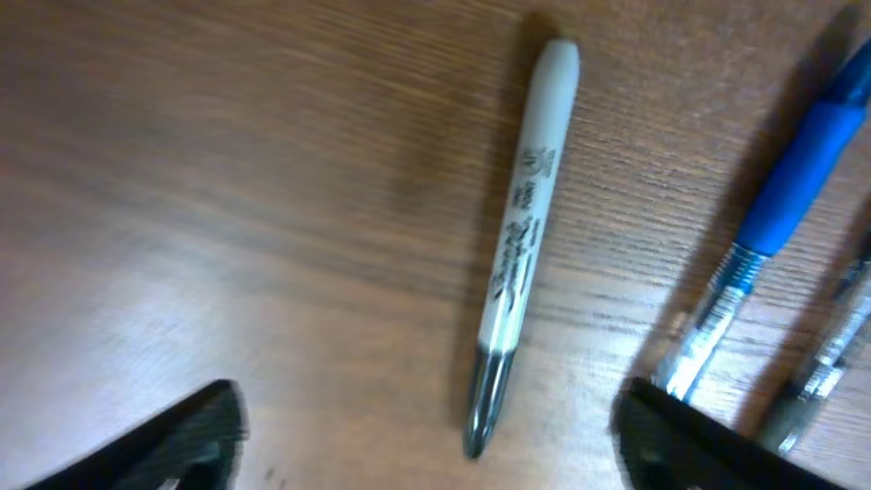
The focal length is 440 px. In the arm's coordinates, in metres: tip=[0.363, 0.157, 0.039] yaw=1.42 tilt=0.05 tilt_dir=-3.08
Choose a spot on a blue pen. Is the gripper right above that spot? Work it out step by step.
Blue pen: at (833, 121)
Spot straight below the gripper: (435, 294)
Gap right in the image ≈ 0.098 m
Gap up in the image ≈ 0.055 m
Image right, in the arm's axes = (cos(yaw), sin(yaw)) = (cos(1.42), sin(1.42)) = (0.150, 0.989)
Image up, in the arm's axes = (-sin(yaw), cos(yaw)) = (-0.989, 0.150)
Move = gap right * image right + gap up * image up = 0.098 * (0.150, 0.989) + 0.055 * (-0.989, 0.150) = (-0.040, 0.105) m
New position = tip + move = (0.363, 0.157) + (-0.040, 0.105) = (0.323, 0.262) m
Distance to move = sqrt((-0.040)^2 + 0.105^2) = 0.112 m
Lined up (within 0.02 m)? 0.112 >= 0.02, so no
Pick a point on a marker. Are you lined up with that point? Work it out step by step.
Marker: at (549, 100)
Spot straight below the gripper: (435, 294)
Gap right in the image ≈ 0.026 m
Gap up in the image ≈ 0.059 m
Image right, in the arm's axes = (cos(yaw), sin(yaw)) = (cos(1.42), sin(1.42)) = (0.150, 0.989)
Image up, in the arm's axes = (-sin(yaw), cos(yaw)) = (-0.989, 0.150)
Move = gap right * image right + gap up * image up = 0.026 * (0.150, 0.989) + 0.059 * (-0.989, 0.150) = (-0.054, 0.035) m
New position = tip + move = (0.363, 0.157) + (-0.054, 0.035) = (0.309, 0.192) m
Distance to move = sqrt((-0.054)^2 + 0.035^2) = 0.064 m
Lined up (within 0.02 m)? 0.064 >= 0.02, so no
